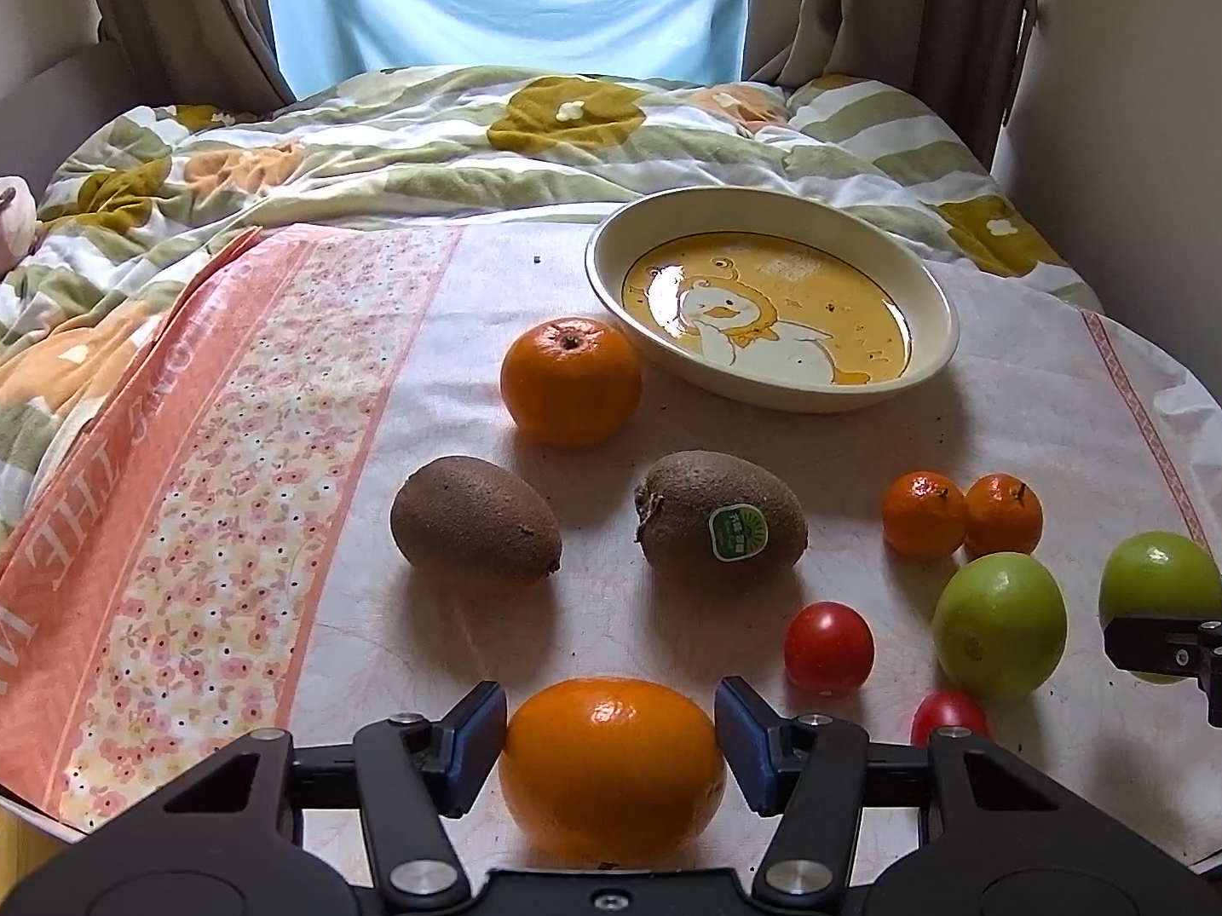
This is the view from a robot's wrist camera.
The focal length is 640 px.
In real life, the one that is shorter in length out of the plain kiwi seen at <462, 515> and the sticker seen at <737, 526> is the sticker.
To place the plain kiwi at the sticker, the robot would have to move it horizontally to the right in the image.
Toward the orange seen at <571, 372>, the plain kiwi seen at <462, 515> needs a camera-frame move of 0.035 metres to the right, 0.058 metres up and 0.032 metres forward.
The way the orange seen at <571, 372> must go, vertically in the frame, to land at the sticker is down.
